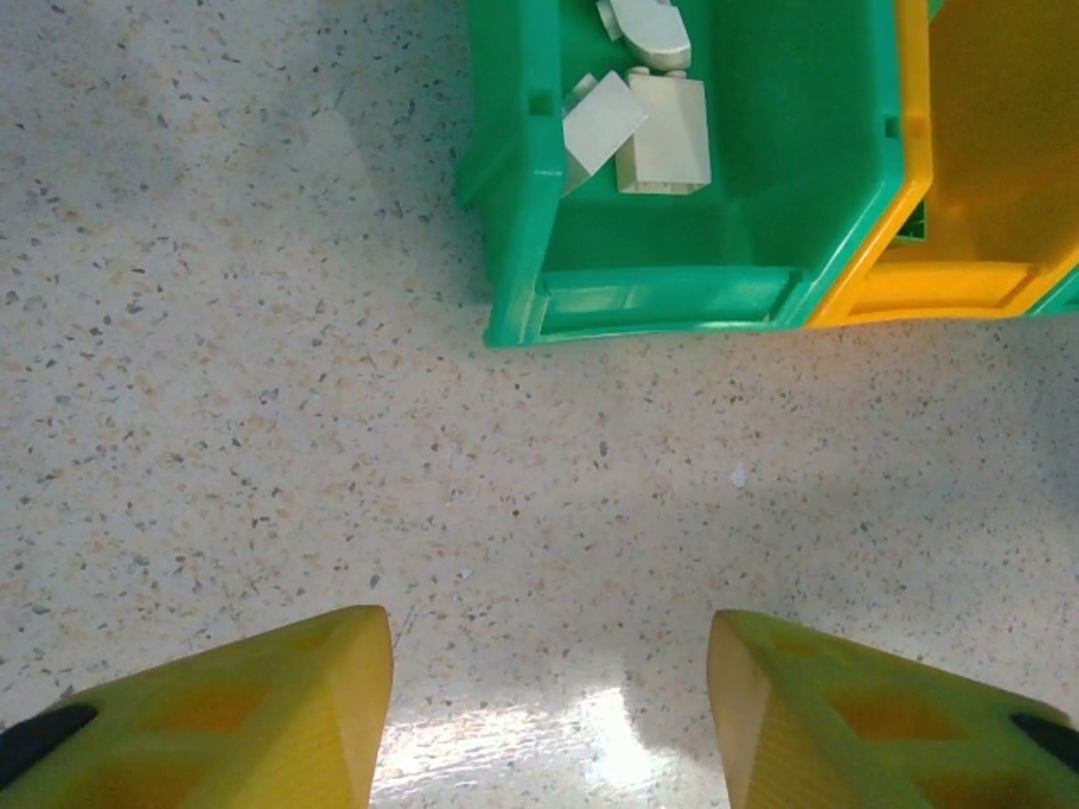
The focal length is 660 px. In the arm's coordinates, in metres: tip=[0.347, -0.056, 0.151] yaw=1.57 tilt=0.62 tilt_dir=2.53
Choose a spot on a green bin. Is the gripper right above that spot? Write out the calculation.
Green bin: at (675, 304)
Spot straight below the gripper: (396, 512)
Offset right in the image ≈ 0.084 m
Offset up in the image ≈ 0.070 m
Image right, in the arm's axes = (cos(yaw), sin(yaw)) = (cos(1.57), sin(1.57)) = (0.001, 1.000)
Image up, in the arm's axes = (-sin(yaw), cos(yaw)) = (-1.000, 0.001)
Move = offset right * image right + offset up * image up = 0.084 * (0.001, 1.000) + 0.070 * (-1.000, 0.001) = (-0.070, 0.084) m
Target = tip + move = (0.347, -0.056) + (-0.070, 0.084) = (0.277, 0.028) m
Distance to move = sqrt((-0.070)^2 + 0.084^2) = 0.109 m
Lined up (within 0.02 m)? 0.109 >= 0.02, so no
